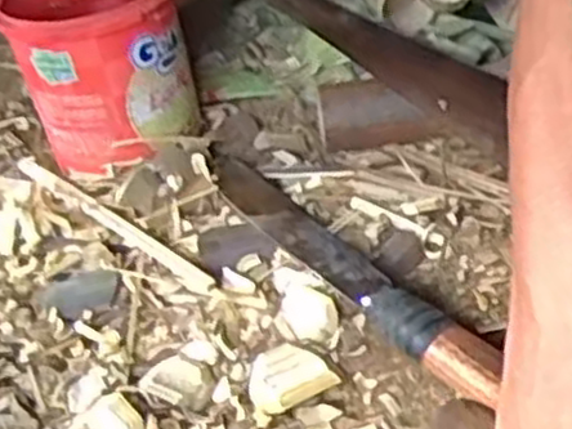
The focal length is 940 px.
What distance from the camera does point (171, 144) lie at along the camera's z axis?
77.6cm

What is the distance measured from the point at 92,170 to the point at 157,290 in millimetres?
155

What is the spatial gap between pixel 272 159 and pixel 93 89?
0.158 metres

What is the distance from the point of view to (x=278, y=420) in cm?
59.3

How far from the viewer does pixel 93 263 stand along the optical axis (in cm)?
72.6

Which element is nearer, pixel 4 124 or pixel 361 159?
pixel 361 159

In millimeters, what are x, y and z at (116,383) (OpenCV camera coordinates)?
(-111, 111, 625)

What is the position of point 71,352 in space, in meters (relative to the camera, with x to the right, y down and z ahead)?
(-0.145, 0.094, 0.650)

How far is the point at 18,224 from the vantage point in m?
0.757

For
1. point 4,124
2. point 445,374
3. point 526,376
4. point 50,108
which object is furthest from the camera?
point 4,124

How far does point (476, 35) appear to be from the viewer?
899 millimetres

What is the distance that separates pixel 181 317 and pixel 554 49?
415 mm

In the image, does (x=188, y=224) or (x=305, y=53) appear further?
(x=305, y=53)

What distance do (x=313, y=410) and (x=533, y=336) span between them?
303mm

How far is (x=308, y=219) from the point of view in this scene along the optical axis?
2.364ft

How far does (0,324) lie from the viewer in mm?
677

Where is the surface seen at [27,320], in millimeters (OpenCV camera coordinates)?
(-182, 75, 681)

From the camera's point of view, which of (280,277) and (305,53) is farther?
(305,53)

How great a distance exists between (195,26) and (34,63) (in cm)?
21.6

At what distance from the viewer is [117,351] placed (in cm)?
64.8

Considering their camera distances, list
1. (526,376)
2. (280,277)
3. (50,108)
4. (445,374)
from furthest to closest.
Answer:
1. (50,108)
2. (280,277)
3. (445,374)
4. (526,376)

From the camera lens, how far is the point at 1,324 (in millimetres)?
677
